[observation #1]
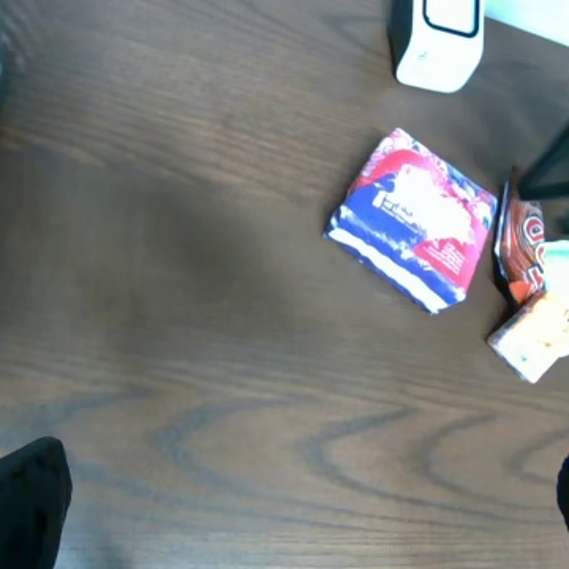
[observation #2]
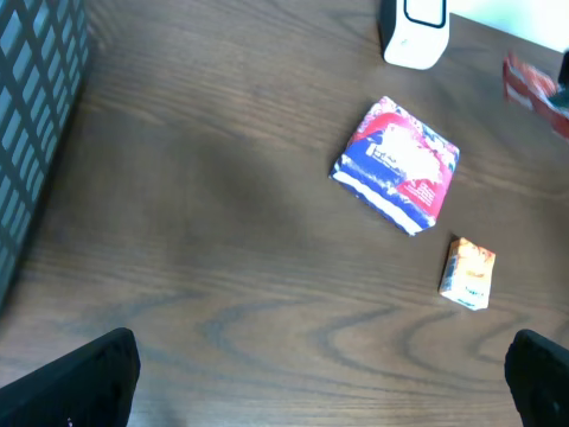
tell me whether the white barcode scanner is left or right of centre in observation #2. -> right
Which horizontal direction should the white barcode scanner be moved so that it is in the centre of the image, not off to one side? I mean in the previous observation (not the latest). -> left
